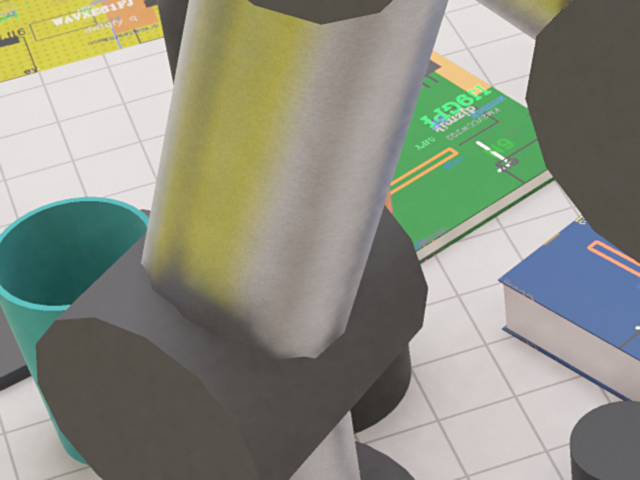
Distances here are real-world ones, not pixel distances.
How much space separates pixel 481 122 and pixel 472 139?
15mm

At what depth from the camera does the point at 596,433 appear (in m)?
0.99

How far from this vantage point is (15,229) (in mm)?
1014

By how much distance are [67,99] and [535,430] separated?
388 mm

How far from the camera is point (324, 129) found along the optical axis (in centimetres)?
71.2

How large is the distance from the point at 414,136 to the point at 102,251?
0.23 meters

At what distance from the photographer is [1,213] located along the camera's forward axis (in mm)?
1203

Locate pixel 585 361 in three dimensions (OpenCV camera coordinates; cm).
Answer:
(12.7, 5.8, 105.0)

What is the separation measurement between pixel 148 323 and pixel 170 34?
16.3cm

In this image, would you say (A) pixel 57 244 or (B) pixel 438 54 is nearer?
(A) pixel 57 244

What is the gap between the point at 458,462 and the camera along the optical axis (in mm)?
1022

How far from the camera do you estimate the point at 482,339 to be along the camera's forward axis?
1083 mm

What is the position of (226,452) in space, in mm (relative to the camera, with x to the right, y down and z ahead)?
(-35, 79, 813)

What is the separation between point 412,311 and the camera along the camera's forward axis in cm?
87.5

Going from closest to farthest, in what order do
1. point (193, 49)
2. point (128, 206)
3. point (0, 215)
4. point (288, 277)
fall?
point (193, 49)
point (288, 277)
point (128, 206)
point (0, 215)

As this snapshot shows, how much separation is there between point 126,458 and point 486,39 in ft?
1.61

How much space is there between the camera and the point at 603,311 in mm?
1039

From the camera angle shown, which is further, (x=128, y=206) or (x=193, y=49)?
(x=128, y=206)

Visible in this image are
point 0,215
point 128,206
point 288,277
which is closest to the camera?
point 288,277

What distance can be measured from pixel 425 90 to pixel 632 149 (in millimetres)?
609

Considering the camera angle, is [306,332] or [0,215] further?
[0,215]

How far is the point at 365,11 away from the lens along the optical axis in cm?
62.4

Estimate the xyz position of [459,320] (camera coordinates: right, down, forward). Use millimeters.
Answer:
(69, 40, 1095)
